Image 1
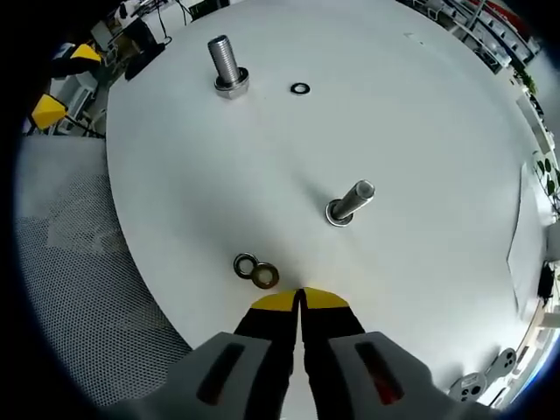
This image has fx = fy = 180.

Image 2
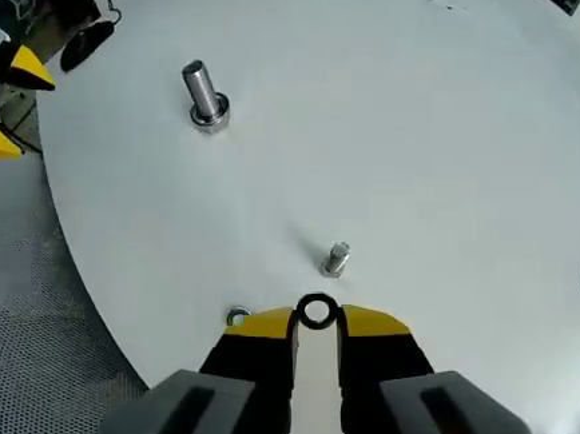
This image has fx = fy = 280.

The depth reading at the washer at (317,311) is 0.188 meters.
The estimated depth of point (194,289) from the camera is 0.198 meters.
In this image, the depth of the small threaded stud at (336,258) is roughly 0.150 meters.
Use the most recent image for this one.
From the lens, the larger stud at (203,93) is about 0.200 meters away.
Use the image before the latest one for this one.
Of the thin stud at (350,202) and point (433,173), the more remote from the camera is point (433,173).
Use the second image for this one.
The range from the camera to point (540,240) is 0.188 meters.
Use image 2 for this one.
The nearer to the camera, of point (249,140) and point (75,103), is point (249,140).
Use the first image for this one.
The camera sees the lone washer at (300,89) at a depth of 0.156 meters.
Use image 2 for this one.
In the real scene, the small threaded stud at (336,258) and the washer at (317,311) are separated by 0.058 meters, point to point.
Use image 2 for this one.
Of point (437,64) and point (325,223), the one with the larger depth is point (437,64).
